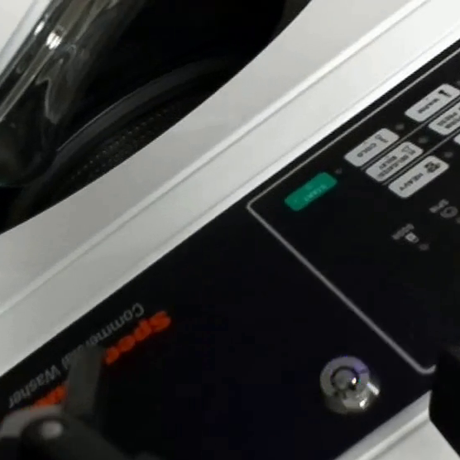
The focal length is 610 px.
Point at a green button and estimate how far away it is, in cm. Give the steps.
Pixel: (319, 184)
Endpoints: (289, 207), (331, 176)
Size in pixels = √((331 − 289)² + (207 − 176)²) = 52 px
Real size ≈ 2.4 cm
Distance = focal length × real size ÷ size in pixels = 610 × 2.4 ÷ 52 = 28.2 cm
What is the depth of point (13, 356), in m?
0.307
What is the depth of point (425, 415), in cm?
19.6
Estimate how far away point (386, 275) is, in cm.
23.5
